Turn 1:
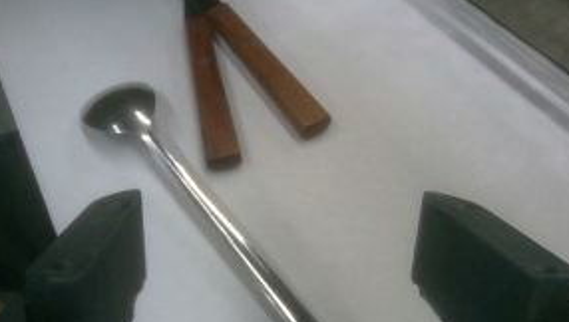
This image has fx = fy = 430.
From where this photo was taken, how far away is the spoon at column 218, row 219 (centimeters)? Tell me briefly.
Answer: 18.4 cm.
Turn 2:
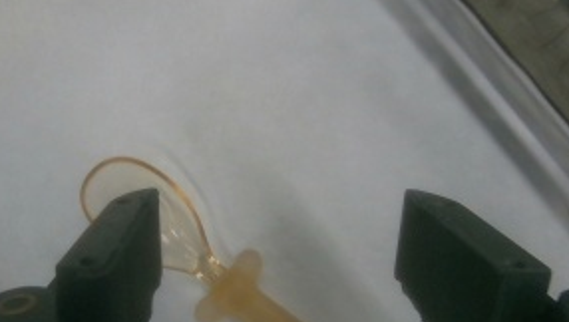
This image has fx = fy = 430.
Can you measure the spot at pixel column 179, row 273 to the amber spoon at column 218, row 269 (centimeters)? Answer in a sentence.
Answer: It's about 1.3 cm.
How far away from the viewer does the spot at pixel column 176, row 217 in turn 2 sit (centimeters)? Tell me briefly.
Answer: Depth: 14.2 cm.
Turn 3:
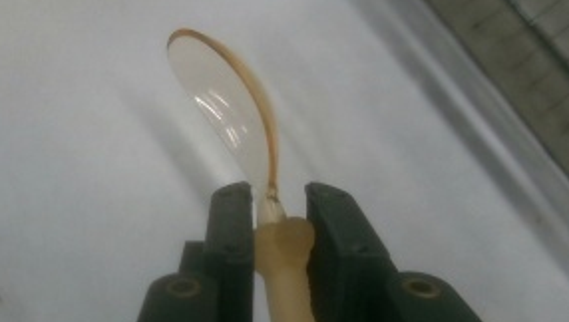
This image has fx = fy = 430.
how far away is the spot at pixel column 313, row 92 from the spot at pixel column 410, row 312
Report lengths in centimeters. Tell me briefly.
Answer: Around 11.5 cm, point to point.
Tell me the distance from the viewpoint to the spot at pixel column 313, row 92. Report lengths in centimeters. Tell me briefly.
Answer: 16.8 cm from the camera.
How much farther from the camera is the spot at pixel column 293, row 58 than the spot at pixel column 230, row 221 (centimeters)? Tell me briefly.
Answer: By about 8.3 cm.
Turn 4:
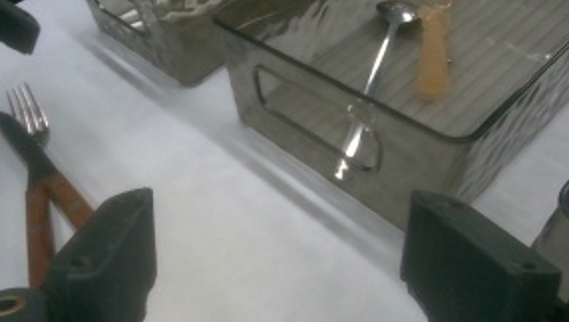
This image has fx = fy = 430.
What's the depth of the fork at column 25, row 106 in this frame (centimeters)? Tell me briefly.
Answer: 32.1 cm, roughly.
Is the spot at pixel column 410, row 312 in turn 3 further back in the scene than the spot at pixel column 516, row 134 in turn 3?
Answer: No
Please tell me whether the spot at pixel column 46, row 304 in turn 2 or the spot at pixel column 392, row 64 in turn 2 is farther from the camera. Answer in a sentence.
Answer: That's the spot at pixel column 392, row 64 in turn 2.
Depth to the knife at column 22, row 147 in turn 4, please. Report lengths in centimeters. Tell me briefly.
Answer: 28.7 cm from the camera.
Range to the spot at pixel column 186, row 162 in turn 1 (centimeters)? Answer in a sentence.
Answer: It's 20.0 cm away.
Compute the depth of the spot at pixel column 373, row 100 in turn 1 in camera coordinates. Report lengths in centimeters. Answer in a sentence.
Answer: The spot at pixel column 373, row 100 in turn 1 sits about 22.0 cm away.
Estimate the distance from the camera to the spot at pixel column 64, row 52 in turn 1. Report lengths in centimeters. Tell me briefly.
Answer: Roughly 23.9 cm.
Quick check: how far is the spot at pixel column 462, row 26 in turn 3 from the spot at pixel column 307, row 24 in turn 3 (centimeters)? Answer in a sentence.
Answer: My estimate is 5.7 cm.
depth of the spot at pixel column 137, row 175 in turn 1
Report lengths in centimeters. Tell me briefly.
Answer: Approximately 19.6 cm.
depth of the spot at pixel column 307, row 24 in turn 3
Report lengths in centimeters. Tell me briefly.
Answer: 17.3 cm from the camera.
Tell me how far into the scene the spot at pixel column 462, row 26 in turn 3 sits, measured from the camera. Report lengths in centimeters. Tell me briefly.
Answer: Approximately 16.9 cm.
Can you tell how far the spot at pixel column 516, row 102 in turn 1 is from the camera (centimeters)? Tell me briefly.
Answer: Approximately 21.8 cm.
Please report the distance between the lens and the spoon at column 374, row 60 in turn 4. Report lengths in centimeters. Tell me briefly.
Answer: 32.1 cm or so.
